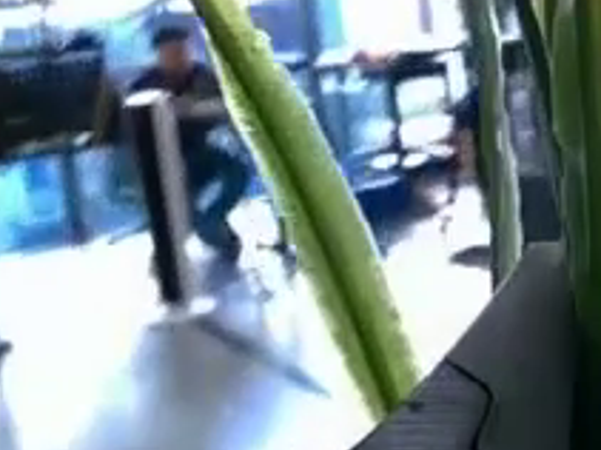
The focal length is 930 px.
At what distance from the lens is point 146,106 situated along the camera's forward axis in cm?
370.1

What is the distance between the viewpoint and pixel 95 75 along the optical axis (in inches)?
147.50

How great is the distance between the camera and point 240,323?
3663mm

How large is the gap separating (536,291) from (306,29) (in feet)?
16.34

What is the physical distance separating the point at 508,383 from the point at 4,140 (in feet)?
12.33

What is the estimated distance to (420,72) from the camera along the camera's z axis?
4939 mm

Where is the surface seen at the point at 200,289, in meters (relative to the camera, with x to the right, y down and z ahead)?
(-0.386, 0.260, 4.134)

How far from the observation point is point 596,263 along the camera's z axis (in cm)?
8.9

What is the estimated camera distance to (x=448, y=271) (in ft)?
12.62

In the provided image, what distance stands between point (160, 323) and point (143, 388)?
63.1cm

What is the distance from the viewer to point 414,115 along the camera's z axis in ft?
16.31

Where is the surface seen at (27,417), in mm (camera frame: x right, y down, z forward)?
(-798, 576, 3153)

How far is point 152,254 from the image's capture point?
12.664 ft

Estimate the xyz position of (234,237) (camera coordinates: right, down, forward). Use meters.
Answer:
(-0.273, 0.051, 4.506)

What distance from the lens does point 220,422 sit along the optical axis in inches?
112.73
